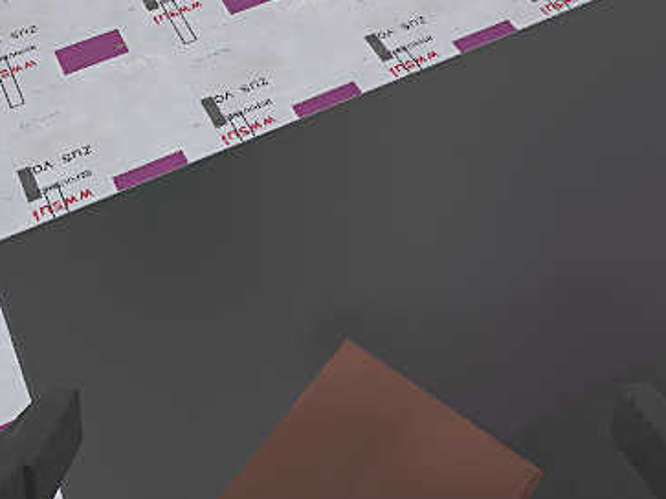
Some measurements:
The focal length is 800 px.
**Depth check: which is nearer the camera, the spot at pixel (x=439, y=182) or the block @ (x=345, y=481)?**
the block @ (x=345, y=481)

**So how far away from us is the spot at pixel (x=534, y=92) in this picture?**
27 cm

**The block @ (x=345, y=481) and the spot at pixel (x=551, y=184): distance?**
14 cm

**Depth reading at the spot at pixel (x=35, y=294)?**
23 cm

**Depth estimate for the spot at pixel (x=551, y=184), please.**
25 cm

